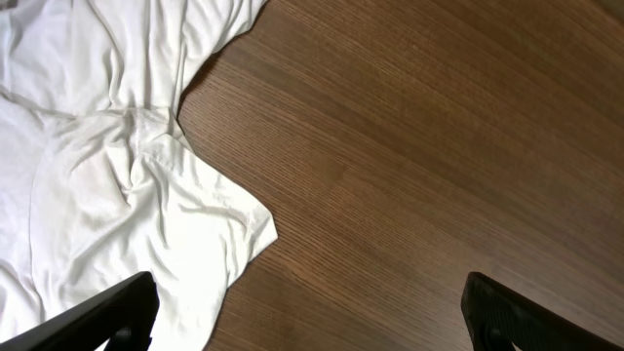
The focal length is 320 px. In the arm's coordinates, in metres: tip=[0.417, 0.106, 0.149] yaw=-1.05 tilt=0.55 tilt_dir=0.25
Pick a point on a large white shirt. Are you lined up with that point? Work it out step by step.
Large white shirt: at (118, 206)
Spot straight below the gripper: (278, 233)
Offset right in the picture ≈ -0.112 m
Offset up in the picture ≈ 0.020 m
Picture right, in the arm's axes = (cos(yaw), sin(yaw)) = (cos(-1.05), sin(-1.05)) = (0.498, -0.867)
Picture up, in the arm's axes = (-sin(yaw), cos(yaw)) = (0.867, 0.498)
Move = offset right · picture right + offset up · picture up = -0.112 · (0.498, -0.867) + 0.020 · (0.867, 0.498) = (-0.038, 0.107) m
Goal = tip + move = (0.417, 0.106) + (-0.038, 0.107) = (0.379, 0.213) m
Distance to move = √((-0.038)² + 0.107²) = 0.114 m
Lined up (within 0.02 m)? 0.114 ≥ 0.02, so no
